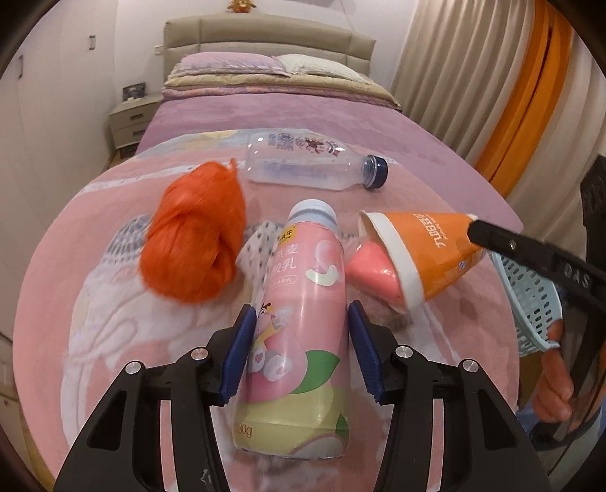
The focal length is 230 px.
The distance between the lens and the orange paper cup at 424,250 is 15.3 centimeters.
The z-distance from the camera to the pink yogurt bottle at 303,303 is 10.1 centimeters.
Checking pixel 120,257 against pixel 169,85, the farther from the camera turns out to be pixel 169,85.
The distance from the camera to pixel 388,132 comes out to 102.8 centimeters.
Comparing how far pixel 182,269 and pixel 244,273 are from the camera, the nearer is pixel 182,269.
